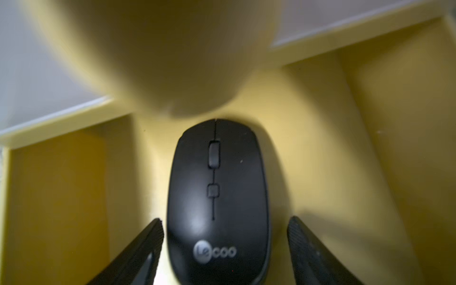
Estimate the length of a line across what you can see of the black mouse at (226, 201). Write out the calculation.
True size ≈ 5.3 cm
Opposite edges: (167, 202), (268, 201)
Apparent size = sqrt((268 - 167)^2 + (202 - 201)^2) = 101 px
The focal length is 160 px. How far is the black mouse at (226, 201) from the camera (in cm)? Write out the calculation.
Depth = focal length * true size / apparent size = 160 * 5.3 / 101 = 8.4 cm
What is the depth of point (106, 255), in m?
0.106
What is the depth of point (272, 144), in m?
0.114
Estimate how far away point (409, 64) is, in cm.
7.4
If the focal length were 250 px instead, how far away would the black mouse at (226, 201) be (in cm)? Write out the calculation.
Depth = focal length * true size / apparent size = 250 * 5.3 / 101 = 13.1 cm
